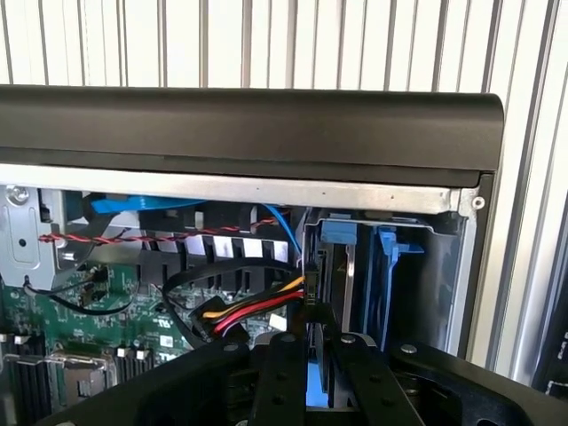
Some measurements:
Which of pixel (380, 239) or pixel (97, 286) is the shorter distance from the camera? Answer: Pixel (380, 239) is nearer the lens.
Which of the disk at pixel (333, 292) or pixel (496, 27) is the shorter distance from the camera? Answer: The disk at pixel (333, 292) is nearer the lens.
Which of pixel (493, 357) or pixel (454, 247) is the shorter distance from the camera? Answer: Pixel (454, 247) is nearer the lens.
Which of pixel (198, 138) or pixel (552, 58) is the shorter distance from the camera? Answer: Pixel (198, 138) is nearer the lens.
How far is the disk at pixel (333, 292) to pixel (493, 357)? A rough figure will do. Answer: ~25 cm
